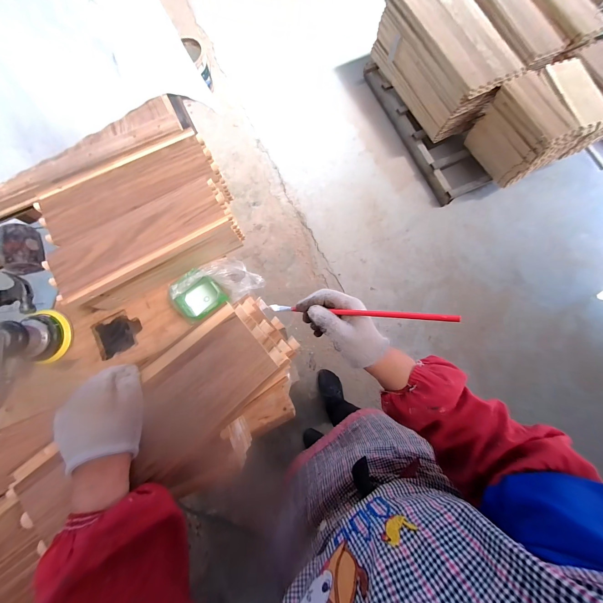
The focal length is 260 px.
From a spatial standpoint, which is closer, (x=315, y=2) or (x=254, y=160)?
(x=254, y=160)

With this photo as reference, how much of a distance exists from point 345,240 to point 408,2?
42.88 inches

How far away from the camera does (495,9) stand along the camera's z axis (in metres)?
1.19

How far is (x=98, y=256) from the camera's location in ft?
1.59

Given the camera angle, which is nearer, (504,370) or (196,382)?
(196,382)

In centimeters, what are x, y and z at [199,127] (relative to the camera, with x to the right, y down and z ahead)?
(-59.6, -101.7, 149.7)

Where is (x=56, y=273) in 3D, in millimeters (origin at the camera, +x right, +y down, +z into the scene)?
(-455, -51, 475)

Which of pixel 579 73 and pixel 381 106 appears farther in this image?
pixel 381 106

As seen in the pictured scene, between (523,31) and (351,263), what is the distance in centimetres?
124.4

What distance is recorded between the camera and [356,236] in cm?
139.8

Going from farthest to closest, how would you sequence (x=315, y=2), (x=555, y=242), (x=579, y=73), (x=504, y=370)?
(x=315, y=2)
(x=504, y=370)
(x=555, y=242)
(x=579, y=73)

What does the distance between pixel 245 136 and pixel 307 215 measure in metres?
0.59

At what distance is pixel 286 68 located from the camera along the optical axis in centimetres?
159.7

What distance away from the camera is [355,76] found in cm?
157.3

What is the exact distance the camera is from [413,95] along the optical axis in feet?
4.45

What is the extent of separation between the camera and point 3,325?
478mm

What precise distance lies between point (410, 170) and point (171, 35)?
122.8 cm

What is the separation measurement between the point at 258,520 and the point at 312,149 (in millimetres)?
1914

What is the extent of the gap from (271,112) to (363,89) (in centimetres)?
58.2

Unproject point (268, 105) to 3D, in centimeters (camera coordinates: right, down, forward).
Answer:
(-20.2, -118.3, 154.3)

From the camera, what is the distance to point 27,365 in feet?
1.73

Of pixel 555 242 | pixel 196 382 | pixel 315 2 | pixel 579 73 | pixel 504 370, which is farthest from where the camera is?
pixel 315 2

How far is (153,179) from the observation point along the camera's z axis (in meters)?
0.50
